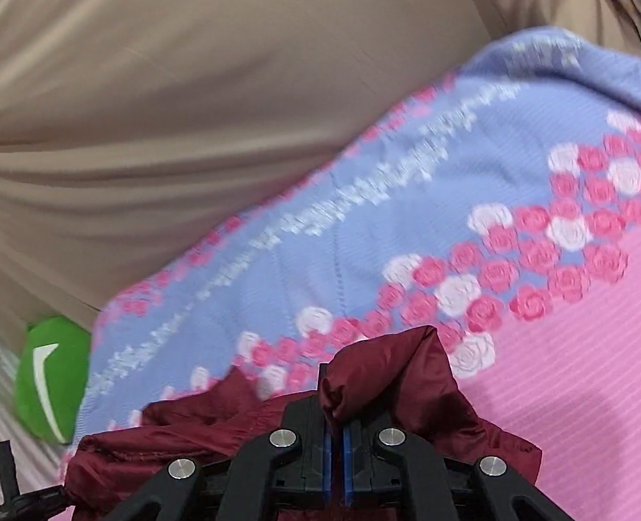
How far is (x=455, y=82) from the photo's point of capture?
1.274 ft

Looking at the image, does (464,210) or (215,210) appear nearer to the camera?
(464,210)

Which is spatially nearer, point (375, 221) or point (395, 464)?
point (395, 464)

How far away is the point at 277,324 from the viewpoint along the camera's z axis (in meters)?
0.345

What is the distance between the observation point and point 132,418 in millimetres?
441

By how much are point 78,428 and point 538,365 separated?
92.2 cm

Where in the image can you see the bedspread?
[621,386]

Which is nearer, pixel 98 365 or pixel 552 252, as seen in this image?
pixel 552 252

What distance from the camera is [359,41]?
0.369m

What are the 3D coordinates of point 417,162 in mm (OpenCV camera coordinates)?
(114, -119, 363)

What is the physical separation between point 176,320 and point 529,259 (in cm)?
53.3

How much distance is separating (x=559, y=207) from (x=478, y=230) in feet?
0.255

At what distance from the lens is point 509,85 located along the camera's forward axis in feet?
0.999

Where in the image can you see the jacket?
(387, 386)

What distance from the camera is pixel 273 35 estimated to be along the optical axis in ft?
1.145

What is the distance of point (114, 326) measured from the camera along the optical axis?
0.587 metres

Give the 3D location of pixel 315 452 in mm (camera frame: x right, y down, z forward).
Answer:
(-2, 50, 74)

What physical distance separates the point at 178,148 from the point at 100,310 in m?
0.485

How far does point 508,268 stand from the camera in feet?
0.711
